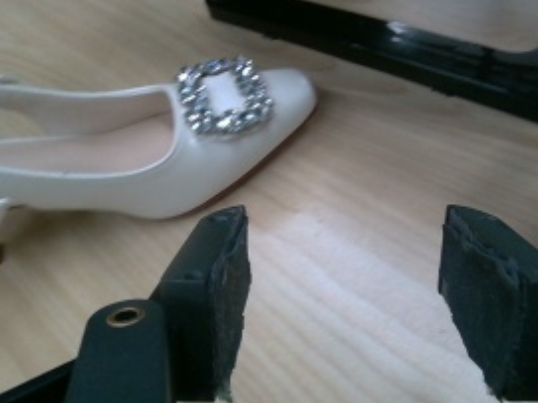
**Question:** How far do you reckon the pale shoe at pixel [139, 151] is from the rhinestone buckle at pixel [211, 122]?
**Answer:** 0.054 metres

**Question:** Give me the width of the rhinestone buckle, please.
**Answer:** 0.041 metres

